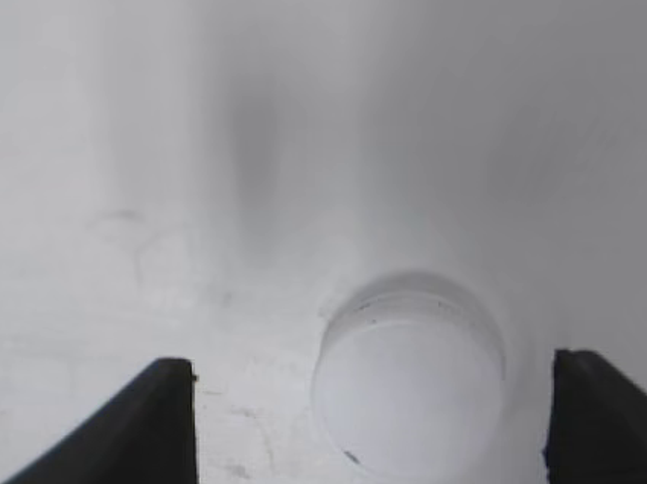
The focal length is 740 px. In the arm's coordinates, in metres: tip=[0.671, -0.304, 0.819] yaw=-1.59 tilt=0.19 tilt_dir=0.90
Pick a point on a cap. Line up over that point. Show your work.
Cap: pixel (408, 372)
Spot straight below the gripper: (396, 329)
Gap right in the image ≈ 0.003 m
Gap up in the image ≈ -0.009 m
Image right, in the arm's axes = (cos(yaw), sin(yaw)) = (cos(-1.59), sin(-1.59)) = (-0.019, -1.000)
Image up, in the arm's axes = (-sin(yaw), cos(yaw)) = (1.000, -0.019)
Move = gap right · image right + gap up · image up = 0.003 · (-0.019, -1.000) + (-0.009) · (1.000, -0.019) = (-0.009, -0.003) m
Goal = tip + move = (0.671, -0.304) + (-0.009, -0.003) = (0.662, -0.307) m
Length of the move = √((-0.009)² + (-0.003)²) = 0.009 m
Already lined up (within 0.02 m)? 0.009 < 0.02, so yes
